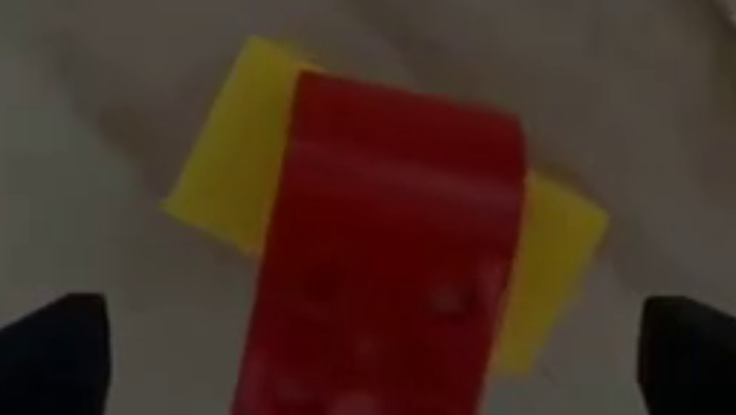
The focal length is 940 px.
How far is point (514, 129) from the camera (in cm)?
12.6
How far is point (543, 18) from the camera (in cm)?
16.3
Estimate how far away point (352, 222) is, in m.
0.116
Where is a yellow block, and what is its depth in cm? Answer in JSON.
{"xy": [224, 163], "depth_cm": 13.8}
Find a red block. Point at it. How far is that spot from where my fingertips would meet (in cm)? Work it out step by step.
Where the fingertips would meet: at (383, 325), depth ≈ 10.9 cm
Red block: at (378, 268), depth ≈ 11.6 cm
Forward = object depth − fingertip depth = 11.6 − 10.9 = 0.7 cm
Right of the fingertips ≈ 0.0 cm
Down from the fingertips ≈ -0.6 cm
Total distance = √(forward² + right² + down²) = √(0.7² + 0.0² + (-0.6)²) = 0.9 cm
